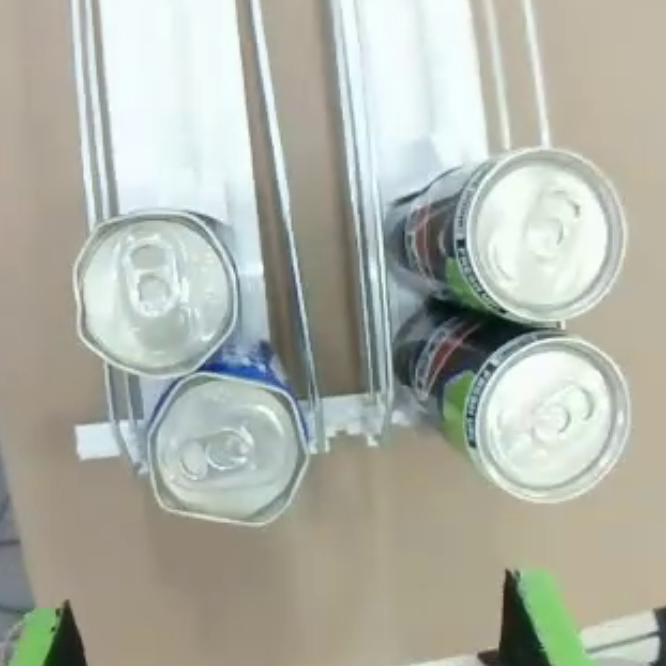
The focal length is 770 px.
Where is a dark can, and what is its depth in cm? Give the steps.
Position in the image: (530, 399)
Opposite edges: (458, 449), (567, 334)
Size in the image = sqrt((567 - 458)^2 + (449 - 334)^2) = 158 px
True size: about 5.1 cm
Depth = focal length * true size / size in the image = 770 * 5.1 / 158 = 24.9 cm
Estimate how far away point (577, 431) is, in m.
0.237
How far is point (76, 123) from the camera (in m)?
0.354
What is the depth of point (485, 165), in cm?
23.3
